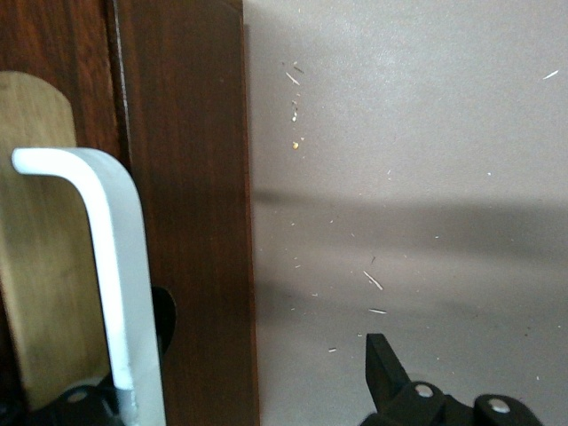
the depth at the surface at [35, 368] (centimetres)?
Roughly 10.7 cm.
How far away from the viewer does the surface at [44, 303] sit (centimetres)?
The surface at [44, 303] sits about 10.9 cm away.
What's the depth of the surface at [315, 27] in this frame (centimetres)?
About 20.8 cm from the camera.
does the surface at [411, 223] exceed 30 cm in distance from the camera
No
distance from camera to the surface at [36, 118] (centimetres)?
It's roughly 10.3 cm from the lens.
